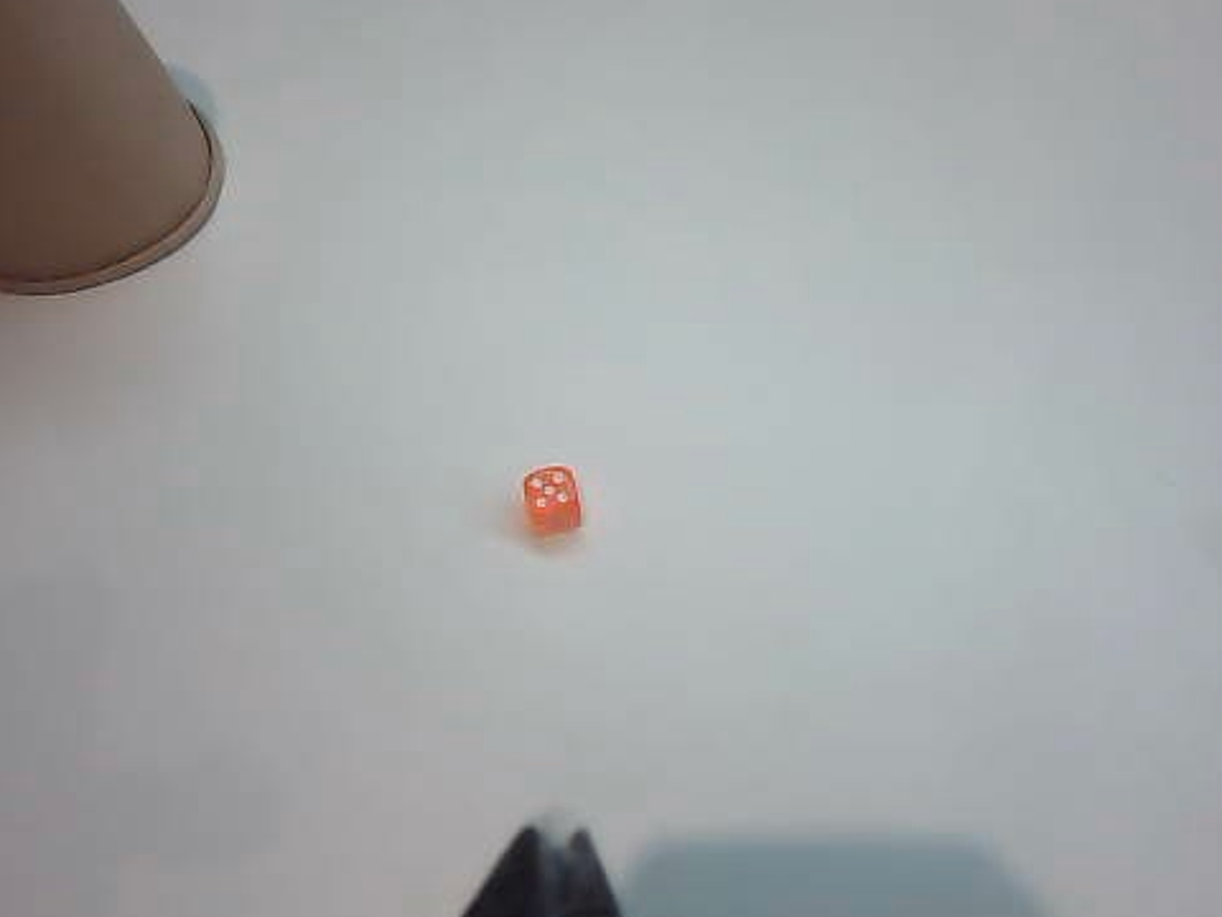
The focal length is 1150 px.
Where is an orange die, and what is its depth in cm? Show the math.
Position in the image: (548, 487)
Opposite edges: (546, 467), (556, 530)
Size in the image = sqrt((556 - 546)^2 + (530 - 467)^2) = 64 px
Actual size: about 1.5 cm
Distance from the camera = focal length * actual size / size in the image = 1150 * 1.5 / 64 = 27.0 cm
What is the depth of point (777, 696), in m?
0.251
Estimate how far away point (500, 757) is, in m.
0.245
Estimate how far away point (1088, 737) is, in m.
0.247
